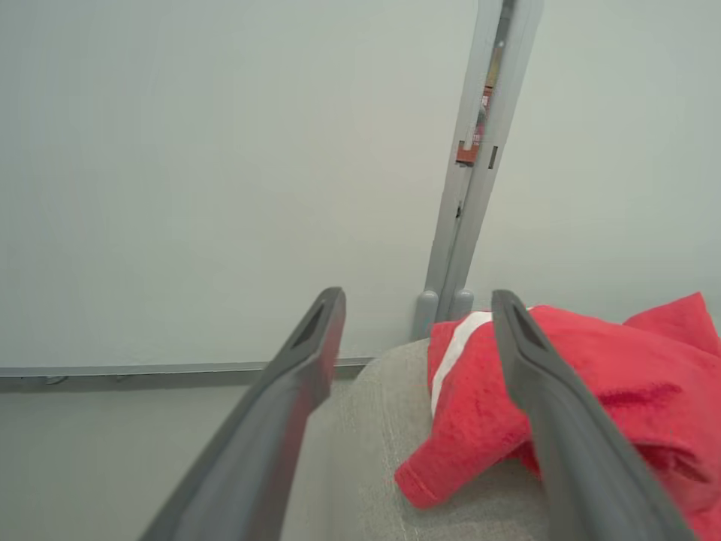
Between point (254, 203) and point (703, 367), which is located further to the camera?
point (254, 203)

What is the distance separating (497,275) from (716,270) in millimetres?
513

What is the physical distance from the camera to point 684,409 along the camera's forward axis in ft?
0.486

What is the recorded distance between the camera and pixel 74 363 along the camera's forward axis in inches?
25.64

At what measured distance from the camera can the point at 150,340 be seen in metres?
0.644

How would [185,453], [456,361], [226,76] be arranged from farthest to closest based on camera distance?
[185,453] → [226,76] → [456,361]

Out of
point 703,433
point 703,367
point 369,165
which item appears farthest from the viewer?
point 369,165

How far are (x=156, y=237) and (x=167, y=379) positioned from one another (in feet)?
1.072

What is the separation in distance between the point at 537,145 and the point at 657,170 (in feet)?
0.792

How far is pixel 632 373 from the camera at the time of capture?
165mm

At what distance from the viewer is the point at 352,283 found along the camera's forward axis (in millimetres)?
627

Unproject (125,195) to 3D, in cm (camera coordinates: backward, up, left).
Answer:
(-52.1, 10.0, 31.2)

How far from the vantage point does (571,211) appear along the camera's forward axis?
1.955 feet

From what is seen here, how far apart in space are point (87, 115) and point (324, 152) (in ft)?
0.929

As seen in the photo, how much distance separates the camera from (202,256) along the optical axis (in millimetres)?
577

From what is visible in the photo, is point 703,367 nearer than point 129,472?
Yes

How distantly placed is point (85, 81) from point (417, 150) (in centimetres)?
41.1

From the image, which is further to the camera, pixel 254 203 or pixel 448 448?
pixel 254 203

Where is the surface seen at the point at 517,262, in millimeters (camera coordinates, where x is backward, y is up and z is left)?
(-640, 14, -285)

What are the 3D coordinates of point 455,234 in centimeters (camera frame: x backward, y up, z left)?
(-60.6, 6.1, -16.1)

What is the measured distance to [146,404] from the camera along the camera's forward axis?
0.691 meters

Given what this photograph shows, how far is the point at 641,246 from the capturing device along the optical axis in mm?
643

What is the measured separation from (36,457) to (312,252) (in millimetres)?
525
